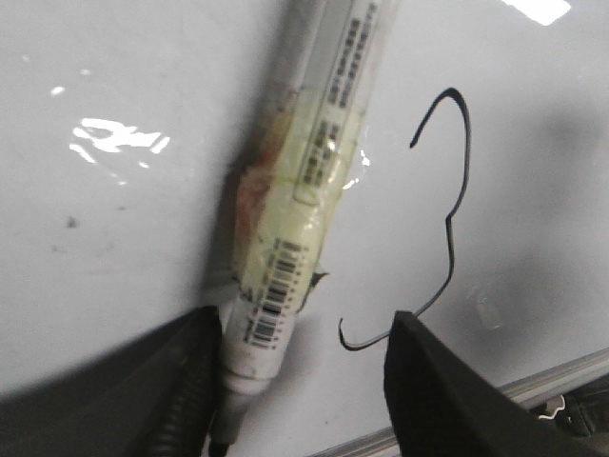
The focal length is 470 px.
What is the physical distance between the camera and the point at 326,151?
9.3 cm

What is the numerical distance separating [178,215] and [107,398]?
39 millimetres

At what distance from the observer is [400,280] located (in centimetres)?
15.4

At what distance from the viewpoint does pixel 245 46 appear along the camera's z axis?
0.318 feet

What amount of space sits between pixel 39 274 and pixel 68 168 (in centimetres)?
2.1

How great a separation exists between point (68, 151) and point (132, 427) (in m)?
0.048

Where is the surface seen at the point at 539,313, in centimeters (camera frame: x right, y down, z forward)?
(11.4, 5.2, 23.0)

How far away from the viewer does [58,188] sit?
86mm

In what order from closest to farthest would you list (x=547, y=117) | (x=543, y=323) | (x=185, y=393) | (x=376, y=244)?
(x=185, y=393) < (x=376, y=244) < (x=547, y=117) < (x=543, y=323)

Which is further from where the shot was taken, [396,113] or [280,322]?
[396,113]

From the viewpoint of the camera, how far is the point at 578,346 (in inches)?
10.96

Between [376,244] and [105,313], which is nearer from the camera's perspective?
[105,313]

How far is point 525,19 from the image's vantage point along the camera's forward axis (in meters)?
0.149

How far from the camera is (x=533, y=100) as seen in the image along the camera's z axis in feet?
0.543

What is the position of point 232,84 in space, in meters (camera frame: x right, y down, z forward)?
(-0.015, -0.026, 0.098)

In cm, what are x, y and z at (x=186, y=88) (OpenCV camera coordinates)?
(-2.4, -2.4, 9.2)

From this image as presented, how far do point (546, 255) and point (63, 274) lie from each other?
199 mm

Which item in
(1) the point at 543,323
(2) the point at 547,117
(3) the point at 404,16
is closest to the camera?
(3) the point at 404,16

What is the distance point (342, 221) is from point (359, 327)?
0.040 meters

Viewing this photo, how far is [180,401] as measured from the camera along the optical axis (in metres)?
0.080

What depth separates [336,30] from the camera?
9.2 centimetres

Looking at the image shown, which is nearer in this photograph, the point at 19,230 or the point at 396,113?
the point at 19,230

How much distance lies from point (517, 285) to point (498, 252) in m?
0.030
